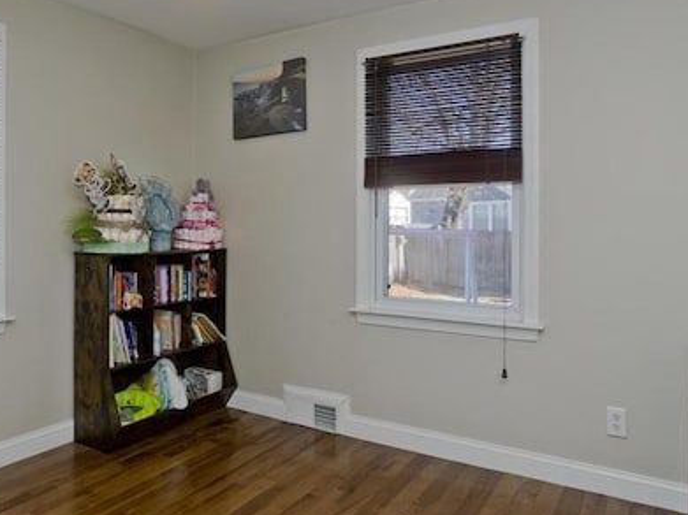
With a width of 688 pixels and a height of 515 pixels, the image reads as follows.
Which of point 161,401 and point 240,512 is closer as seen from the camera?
point 240,512

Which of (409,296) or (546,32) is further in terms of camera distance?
(409,296)

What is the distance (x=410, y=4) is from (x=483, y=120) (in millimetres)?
794

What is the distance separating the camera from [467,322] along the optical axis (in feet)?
10.1

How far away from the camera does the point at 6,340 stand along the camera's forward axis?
2.84 meters

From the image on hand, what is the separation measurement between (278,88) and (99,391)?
211 centimetres

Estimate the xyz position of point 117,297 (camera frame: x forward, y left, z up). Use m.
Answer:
(3.11, 1.28, -0.23)

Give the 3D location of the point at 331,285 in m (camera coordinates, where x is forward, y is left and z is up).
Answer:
(3.48, 0.08, -0.17)

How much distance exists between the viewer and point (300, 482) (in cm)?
280

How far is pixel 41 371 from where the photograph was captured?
9.93 ft

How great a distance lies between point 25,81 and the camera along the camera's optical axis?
2854mm

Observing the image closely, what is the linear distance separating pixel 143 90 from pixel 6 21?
3.01 ft

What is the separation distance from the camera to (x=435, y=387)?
10.5 feet

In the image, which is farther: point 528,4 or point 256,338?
point 256,338

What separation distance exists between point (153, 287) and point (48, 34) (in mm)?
1524

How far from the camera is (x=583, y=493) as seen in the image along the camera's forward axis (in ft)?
9.19

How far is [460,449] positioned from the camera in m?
3.11

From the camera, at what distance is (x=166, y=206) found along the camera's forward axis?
11.1 ft

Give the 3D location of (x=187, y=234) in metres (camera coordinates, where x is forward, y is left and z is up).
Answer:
(3.64, 1.03, 0.15)

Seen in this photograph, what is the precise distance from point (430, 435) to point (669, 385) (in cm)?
118

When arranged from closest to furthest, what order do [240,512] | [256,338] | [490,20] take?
[240,512] → [490,20] → [256,338]

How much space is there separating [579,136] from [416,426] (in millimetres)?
1747

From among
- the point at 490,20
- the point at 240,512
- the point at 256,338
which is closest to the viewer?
the point at 240,512
